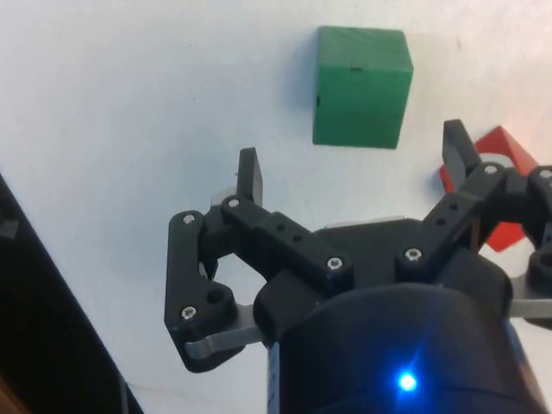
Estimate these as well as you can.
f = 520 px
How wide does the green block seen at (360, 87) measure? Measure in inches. That'd be about 1.9 in.
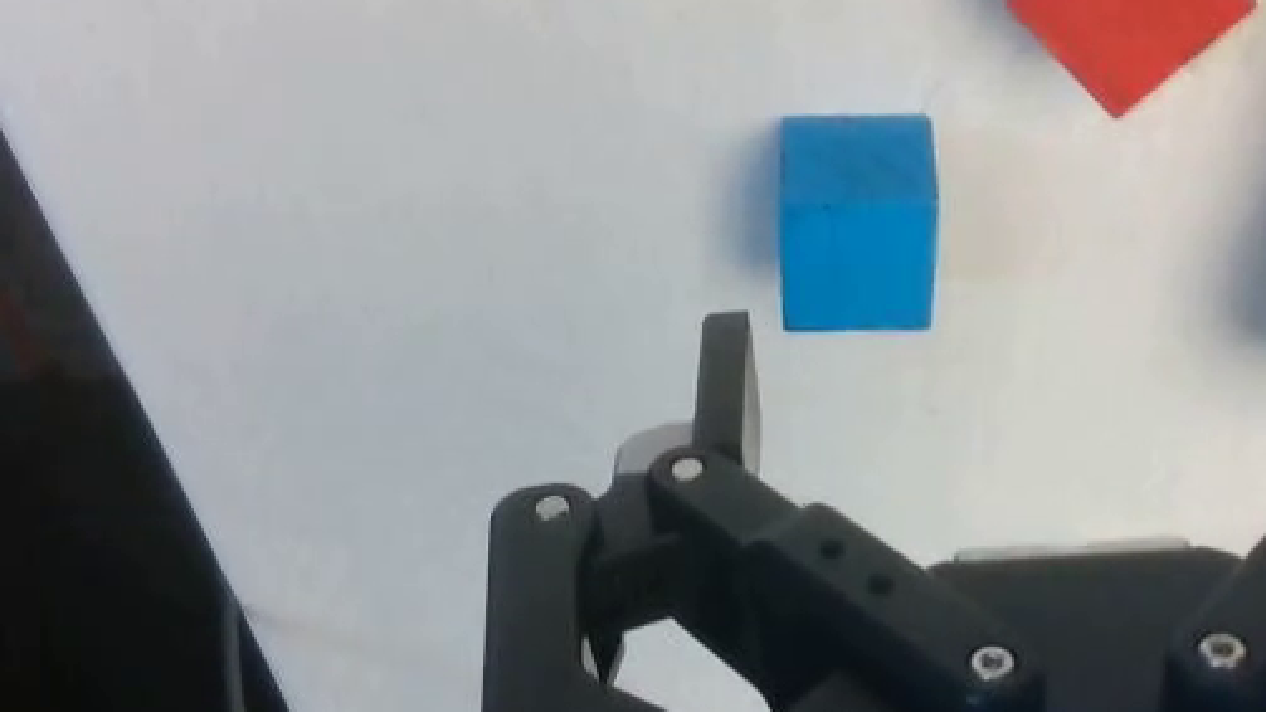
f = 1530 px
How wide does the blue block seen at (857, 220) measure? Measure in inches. That'd be about 1.9 in.
